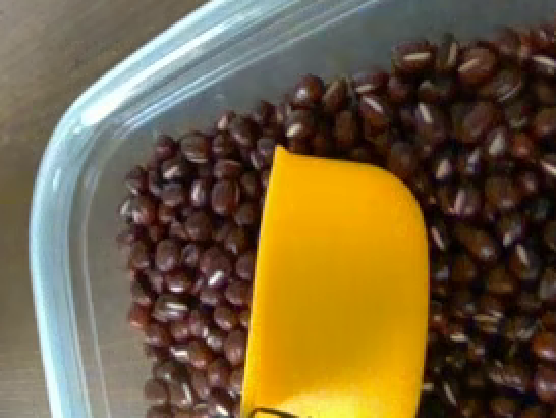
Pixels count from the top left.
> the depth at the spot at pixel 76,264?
6.3 inches
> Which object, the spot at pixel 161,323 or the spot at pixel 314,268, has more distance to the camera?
The spot at pixel 161,323
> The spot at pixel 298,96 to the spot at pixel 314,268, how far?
1.8 inches
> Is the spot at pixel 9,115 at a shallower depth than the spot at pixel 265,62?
No
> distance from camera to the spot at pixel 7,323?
12.3 inches
